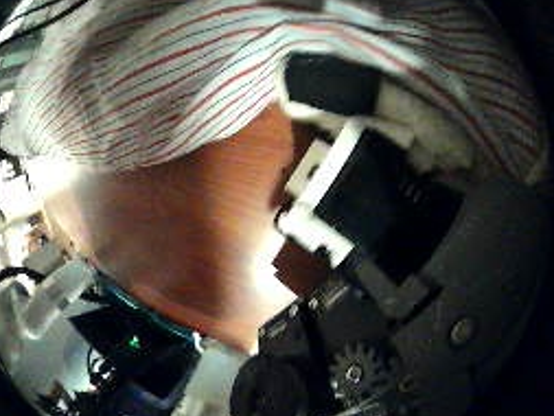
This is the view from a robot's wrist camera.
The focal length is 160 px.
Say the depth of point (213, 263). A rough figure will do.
It's roughly 9 cm from the lens.
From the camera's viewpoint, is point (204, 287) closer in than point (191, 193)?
no
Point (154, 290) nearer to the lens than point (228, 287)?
no
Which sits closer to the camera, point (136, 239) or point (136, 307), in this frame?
It's point (136, 239).
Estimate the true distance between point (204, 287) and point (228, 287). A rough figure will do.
Straight line: 2 cm.
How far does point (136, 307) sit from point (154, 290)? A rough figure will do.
Looks like 33 cm.
